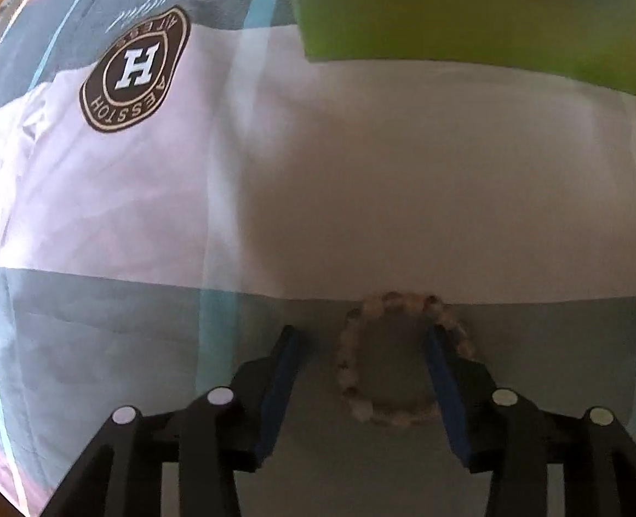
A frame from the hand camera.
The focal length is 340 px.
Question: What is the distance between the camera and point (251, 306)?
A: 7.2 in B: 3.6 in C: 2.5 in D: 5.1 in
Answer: D

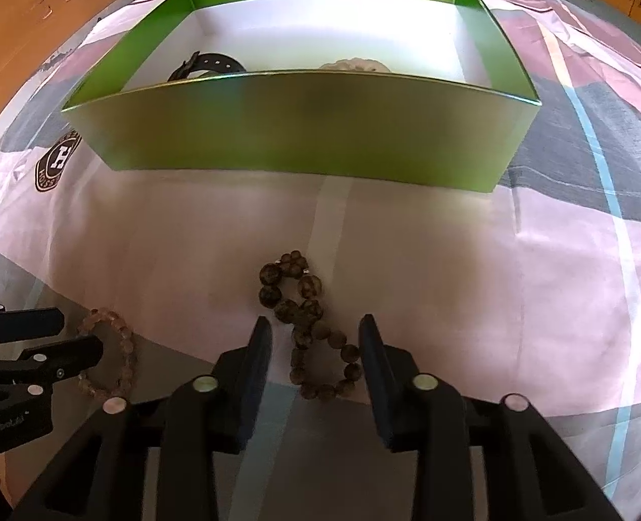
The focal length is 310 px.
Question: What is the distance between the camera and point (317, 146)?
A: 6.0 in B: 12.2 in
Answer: A

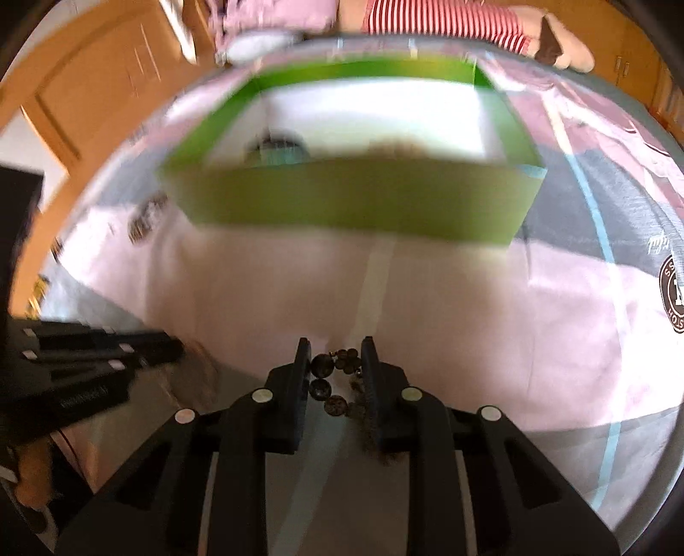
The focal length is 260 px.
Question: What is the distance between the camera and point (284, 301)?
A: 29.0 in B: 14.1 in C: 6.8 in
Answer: C

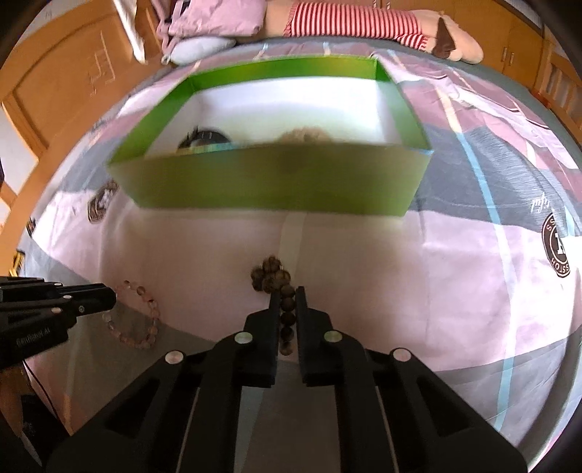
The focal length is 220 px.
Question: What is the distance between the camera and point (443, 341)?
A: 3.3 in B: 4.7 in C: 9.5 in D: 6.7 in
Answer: B

